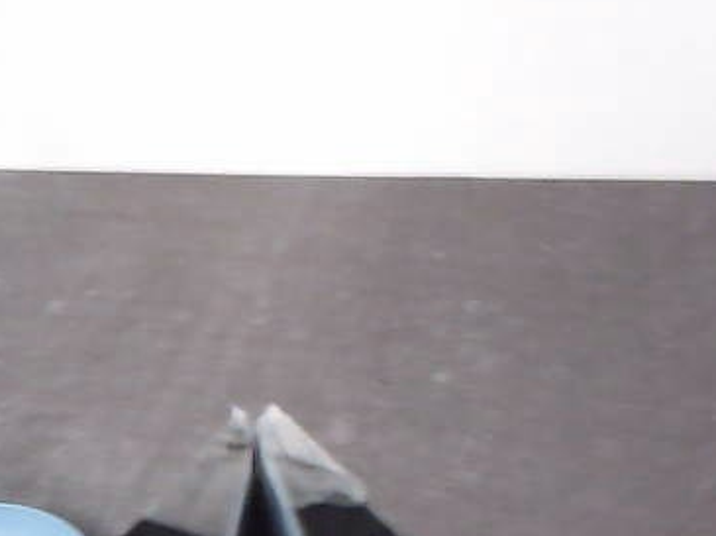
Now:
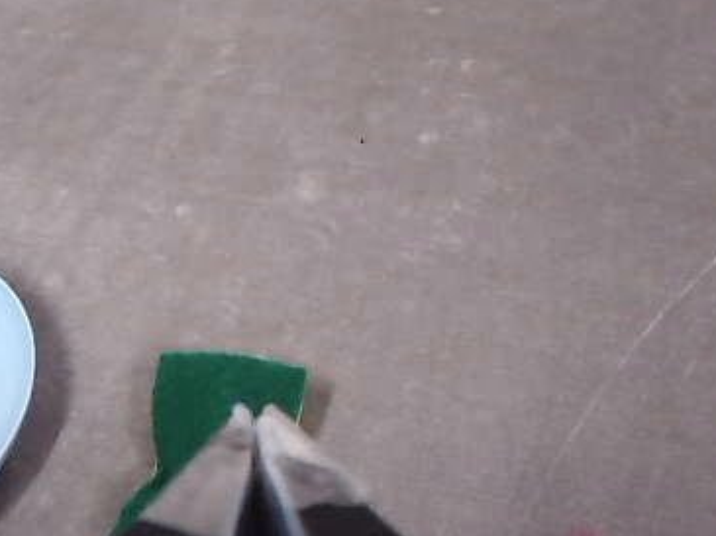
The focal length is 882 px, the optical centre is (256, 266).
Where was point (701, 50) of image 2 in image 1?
[677, 282]
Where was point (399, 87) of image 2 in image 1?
[414, 330]
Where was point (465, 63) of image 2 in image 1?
[470, 304]
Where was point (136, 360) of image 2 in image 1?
out of view
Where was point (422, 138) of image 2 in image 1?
[437, 378]
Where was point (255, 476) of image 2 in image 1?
on the gripper
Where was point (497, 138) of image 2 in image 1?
[502, 376]
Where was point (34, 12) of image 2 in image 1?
[98, 275]
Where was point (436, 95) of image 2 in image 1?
[447, 336]
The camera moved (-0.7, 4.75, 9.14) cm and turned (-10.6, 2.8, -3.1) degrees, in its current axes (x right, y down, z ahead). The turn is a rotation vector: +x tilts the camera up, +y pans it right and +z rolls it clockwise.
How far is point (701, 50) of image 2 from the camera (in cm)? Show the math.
In image 1: (677, 282)
Lens distortion: small
Corrected for the turn = (677, 282) rotated by (10.6, -2.8, 3.1) degrees = (633, 141)
Parallax in y = 141 − 50 = 91 px
Pixels from centre = 141 − 266 = -125 px
Depth = (focal length × move down − pixels from centre × move ahead) ÷ parallax = (882 × 4.75 − (-125) × 9.14) ÷ 91 = (4189.5 − (-1142.5)) ÷ 91 = 5332 ÷ 91 = 58.6 cm
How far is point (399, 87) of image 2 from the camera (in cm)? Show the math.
In image 1: (414, 330)
Lens distortion: small
Corrected for the turn = (414, 330) rotated by (10.6, -2.8, 3.1) degrees = (371, 174)
Parallax in y = 174 − 87 = 87 px
Pixels from centre = 174 − 266 = -92 px
Depth = (focal length × move down − pixels from centre × move ahead) ÷ parallax = (882 × 4.75 − (-92) × 9.14) ÷ 87 = (4189.5 − (-840.88)) ÷ 87 = 5030.38 ÷ 87 = 57.8 cm
